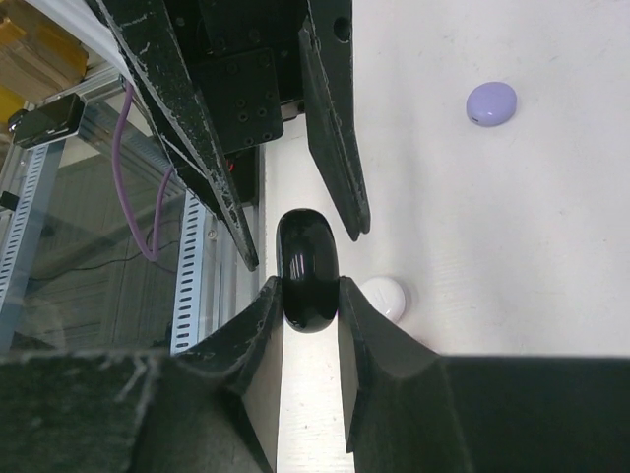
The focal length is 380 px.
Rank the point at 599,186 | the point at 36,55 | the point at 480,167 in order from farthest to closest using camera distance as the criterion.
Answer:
the point at 36,55 → the point at 480,167 → the point at 599,186

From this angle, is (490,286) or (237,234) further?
(490,286)

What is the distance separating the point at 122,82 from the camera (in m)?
0.72

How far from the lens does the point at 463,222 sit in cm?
37.9

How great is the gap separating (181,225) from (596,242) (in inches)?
18.42

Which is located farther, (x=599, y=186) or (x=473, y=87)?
(x=473, y=87)

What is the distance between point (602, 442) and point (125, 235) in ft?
2.12

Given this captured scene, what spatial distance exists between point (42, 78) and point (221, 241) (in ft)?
1.91

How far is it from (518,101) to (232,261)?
1.204 ft

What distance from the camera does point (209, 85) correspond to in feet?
0.57

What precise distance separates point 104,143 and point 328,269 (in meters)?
0.72

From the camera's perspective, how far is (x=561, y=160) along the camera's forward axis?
367 millimetres

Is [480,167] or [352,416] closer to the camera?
[352,416]

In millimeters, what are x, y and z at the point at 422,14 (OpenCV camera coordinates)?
(141, -298, 504)

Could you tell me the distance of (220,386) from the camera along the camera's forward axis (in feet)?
0.15

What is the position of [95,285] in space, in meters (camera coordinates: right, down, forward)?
(-0.329, 0.069, 0.567)

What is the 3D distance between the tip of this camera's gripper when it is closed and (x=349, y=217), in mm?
32

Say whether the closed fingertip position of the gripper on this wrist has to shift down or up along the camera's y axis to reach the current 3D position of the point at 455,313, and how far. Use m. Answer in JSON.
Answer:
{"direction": "down", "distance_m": 0.051}

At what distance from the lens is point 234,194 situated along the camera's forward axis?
0.15m

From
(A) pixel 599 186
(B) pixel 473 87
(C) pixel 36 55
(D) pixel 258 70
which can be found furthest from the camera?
(C) pixel 36 55

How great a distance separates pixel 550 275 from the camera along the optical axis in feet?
1.09

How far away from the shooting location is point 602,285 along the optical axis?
0.32 m

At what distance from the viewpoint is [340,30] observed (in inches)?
5.94

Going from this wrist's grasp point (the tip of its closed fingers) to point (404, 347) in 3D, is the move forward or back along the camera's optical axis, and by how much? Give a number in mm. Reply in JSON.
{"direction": "back", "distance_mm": 68}

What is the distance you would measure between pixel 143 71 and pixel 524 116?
0.39 metres

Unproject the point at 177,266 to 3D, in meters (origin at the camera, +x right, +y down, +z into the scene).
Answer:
(-0.180, 0.035, 0.495)

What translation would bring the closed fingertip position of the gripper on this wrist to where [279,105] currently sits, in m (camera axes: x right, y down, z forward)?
(-0.017, -0.084, 0.043)
